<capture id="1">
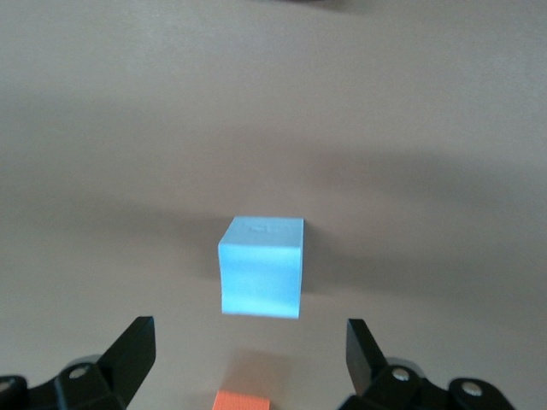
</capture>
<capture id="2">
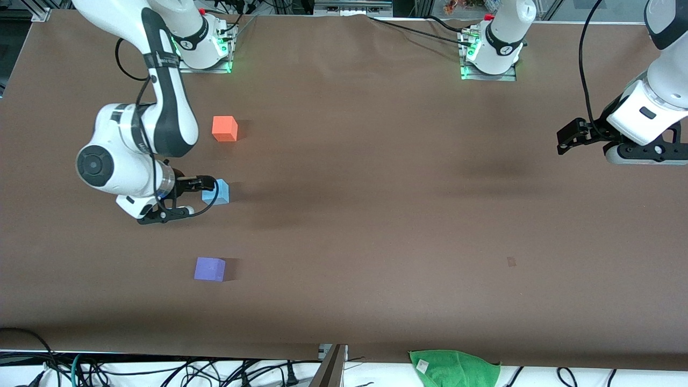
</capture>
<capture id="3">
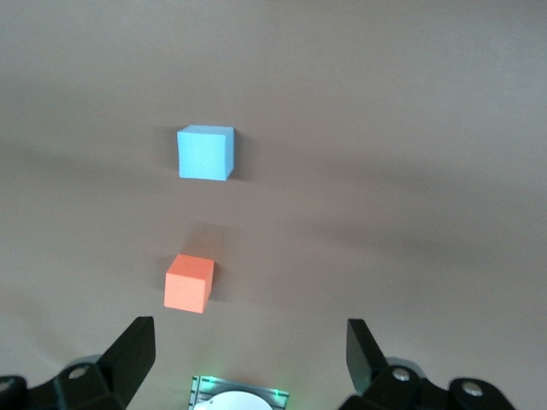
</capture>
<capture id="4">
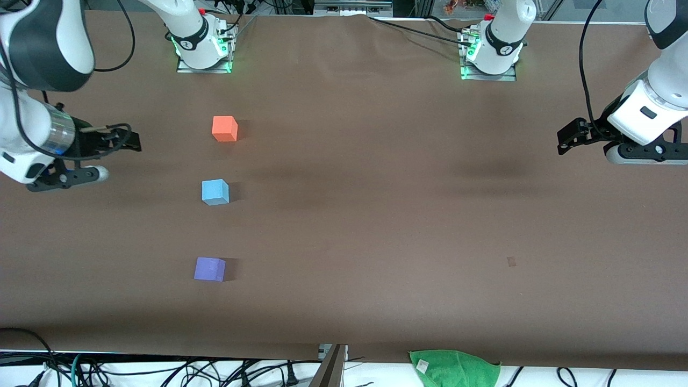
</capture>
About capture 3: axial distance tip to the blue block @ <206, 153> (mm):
268
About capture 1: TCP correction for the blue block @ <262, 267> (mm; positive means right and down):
2, -5
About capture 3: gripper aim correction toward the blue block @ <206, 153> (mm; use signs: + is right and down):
-74, -97
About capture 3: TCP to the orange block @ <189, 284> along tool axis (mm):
330
